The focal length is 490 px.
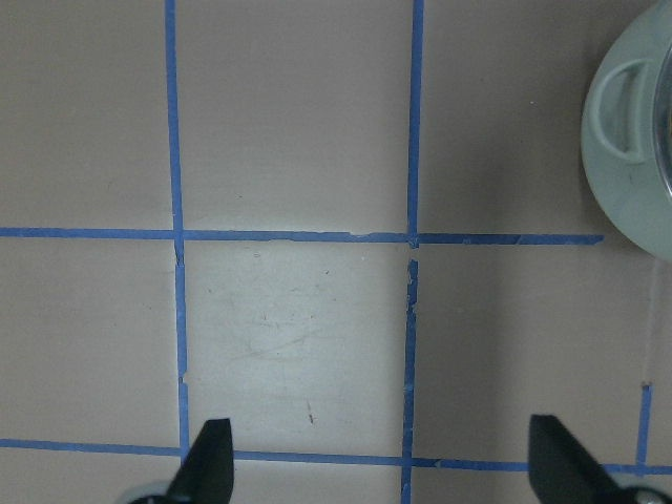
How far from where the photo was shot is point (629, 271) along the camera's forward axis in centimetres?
47.5

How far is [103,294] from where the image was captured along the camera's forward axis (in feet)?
1.665

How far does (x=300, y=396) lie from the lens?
0.510 metres

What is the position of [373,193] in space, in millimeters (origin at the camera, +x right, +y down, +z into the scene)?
(34, -59, 478)

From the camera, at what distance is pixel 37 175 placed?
1.622 feet

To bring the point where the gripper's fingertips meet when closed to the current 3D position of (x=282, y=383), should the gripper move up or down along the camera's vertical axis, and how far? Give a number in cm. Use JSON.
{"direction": "down", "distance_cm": 7.8}

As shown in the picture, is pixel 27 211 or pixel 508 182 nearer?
pixel 508 182

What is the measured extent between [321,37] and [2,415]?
0.526m

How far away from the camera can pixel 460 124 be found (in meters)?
0.465

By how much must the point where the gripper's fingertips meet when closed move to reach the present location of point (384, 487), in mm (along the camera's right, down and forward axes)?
(37, 192, 359)

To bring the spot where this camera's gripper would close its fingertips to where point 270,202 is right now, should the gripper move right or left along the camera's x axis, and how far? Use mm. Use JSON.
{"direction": "left", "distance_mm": 80}

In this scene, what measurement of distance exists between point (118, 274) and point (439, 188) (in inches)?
13.32

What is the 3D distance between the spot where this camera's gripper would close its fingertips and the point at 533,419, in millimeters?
49

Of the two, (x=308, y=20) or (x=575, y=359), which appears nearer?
(x=308, y=20)

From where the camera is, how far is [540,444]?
0.137m

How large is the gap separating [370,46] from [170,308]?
327 mm

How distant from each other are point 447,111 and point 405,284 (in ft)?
0.562

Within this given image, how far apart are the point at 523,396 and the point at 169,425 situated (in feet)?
1.225

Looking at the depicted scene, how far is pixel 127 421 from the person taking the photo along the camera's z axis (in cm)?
52.6

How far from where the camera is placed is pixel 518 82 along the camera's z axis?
0.456 m

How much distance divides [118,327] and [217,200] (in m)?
0.173

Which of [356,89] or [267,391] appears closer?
[356,89]

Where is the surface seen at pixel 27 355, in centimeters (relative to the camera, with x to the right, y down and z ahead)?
(-33.4, 10.9, 52.2)

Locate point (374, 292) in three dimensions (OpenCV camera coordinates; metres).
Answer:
(0.036, 0.039, 0.491)

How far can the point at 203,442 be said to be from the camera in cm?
12.9
